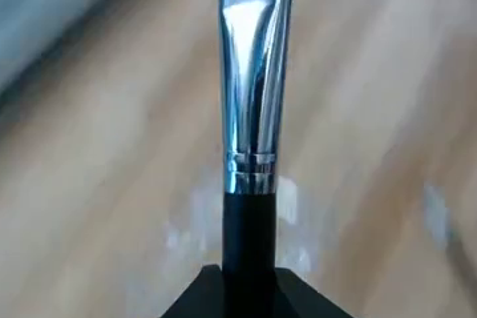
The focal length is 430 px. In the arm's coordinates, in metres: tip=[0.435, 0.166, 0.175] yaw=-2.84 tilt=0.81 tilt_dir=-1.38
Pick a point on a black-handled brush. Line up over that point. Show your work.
Black-handled brush: pixel (253, 93)
Spot straight below the gripper: (254, 292)
Error right in the image ~ -0.007 m
Error up in the image ~ 0.031 m
Image right, in the arm's axes = (cos(yaw), sin(yaw)) = (cos(-2.84), sin(-2.84)) = (-0.955, -0.297)
Image up, in the arm's axes = (-sin(yaw), cos(yaw)) = (0.297, -0.955)
Move = error right * image right + error up * image up = -0.007 * (-0.955, -0.297) + 0.031 * (0.297, -0.955) = (0.016, -0.028) m
Target = tip + move = (0.435, 0.166) + (0.016, -0.028) = (0.451, 0.138) m
Distance to move = sqrt(0.016**2 + (-0.028)**2) = 0.032 m
Lined up to begin with (within 0.02 m)? 0.032 >= 0.02, so no
